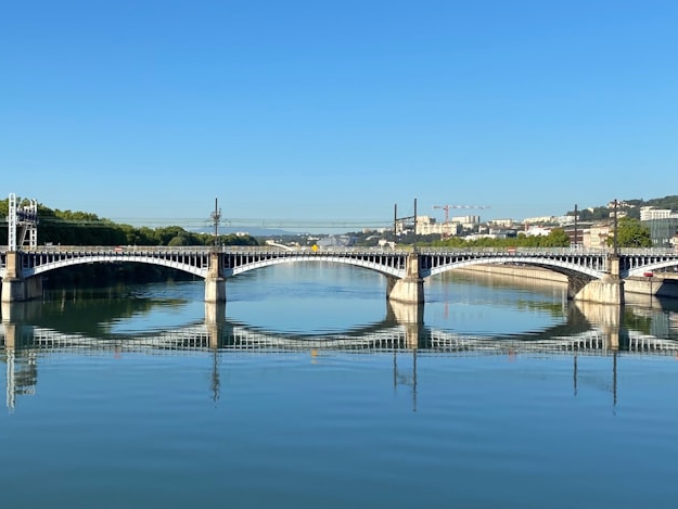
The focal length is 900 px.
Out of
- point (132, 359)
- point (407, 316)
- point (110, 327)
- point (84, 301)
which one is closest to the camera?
point (132, 359)

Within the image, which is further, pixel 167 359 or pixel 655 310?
pixel 655 310

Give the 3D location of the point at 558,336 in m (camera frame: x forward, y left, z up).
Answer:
(52.32, -12.51, -4.73)

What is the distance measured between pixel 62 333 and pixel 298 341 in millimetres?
13978

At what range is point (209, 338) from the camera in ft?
161

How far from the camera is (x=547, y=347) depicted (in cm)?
4646

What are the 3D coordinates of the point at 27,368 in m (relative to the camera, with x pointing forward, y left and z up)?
(35.89, 12.72, -4.66)

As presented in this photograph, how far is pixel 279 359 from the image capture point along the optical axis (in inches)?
1565

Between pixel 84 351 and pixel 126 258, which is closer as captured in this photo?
pixel 84 351

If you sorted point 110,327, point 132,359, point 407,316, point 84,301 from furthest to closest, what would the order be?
point 84,301 → point 407,316 → point 110,327 → point 132,359

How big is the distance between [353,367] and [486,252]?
1672 inches

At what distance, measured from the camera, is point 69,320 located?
59.2 m

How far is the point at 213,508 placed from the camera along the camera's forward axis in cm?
1722

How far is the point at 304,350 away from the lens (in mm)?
43826

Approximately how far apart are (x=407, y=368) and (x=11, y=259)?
47212 millimetres

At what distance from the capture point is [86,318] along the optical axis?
6092 centimetres

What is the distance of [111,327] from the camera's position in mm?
54964

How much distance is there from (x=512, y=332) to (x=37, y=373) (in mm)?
30496

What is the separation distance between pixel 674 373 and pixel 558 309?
3723cm

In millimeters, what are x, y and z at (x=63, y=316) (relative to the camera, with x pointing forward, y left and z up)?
(62530, 19561, -4396)

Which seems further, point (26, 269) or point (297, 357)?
point (26, 269)

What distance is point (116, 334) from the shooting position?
50.4 meters

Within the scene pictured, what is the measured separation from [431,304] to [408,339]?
29.8m
